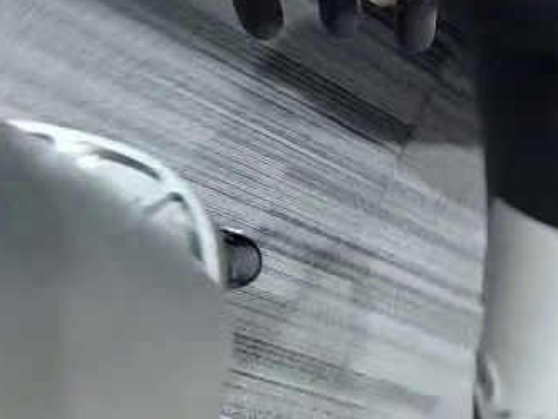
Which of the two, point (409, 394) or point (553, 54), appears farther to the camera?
point (409, 394)

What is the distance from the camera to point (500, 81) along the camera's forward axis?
0.184ft

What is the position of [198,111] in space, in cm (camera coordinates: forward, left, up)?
(58.6, 8.8, 11.1)

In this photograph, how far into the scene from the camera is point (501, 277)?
6.9cm

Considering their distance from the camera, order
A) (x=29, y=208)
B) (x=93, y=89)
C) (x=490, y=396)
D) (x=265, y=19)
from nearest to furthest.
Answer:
(x=490, y=396), (x=29, y=208), (x=265, y=19), (x=93, y=89)

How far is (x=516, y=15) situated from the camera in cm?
5.0

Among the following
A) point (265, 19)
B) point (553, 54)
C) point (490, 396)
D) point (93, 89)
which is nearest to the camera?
point (553, 54)

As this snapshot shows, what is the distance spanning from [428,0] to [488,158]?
4.13 inches

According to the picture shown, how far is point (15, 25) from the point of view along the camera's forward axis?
1.858 ft

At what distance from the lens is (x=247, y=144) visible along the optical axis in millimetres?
596

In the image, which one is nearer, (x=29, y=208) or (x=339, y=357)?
(x=29, y=208)

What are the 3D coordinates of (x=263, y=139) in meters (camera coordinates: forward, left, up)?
(0.598, 0.016, 0.082)

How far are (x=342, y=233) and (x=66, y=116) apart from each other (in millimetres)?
328

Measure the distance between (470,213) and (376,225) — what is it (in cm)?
13.5

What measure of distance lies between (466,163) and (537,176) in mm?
626

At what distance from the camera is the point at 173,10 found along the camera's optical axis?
573 millimetres

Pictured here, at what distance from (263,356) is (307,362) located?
5.4cm

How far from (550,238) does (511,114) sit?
1.7 centimetres

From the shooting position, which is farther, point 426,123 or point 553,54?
point 426,123

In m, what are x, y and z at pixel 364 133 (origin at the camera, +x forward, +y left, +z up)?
(0.615, -0.106, 0.095)

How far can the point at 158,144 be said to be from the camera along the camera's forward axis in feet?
1.920

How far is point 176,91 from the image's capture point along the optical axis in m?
0.581

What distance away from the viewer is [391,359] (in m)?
0.647
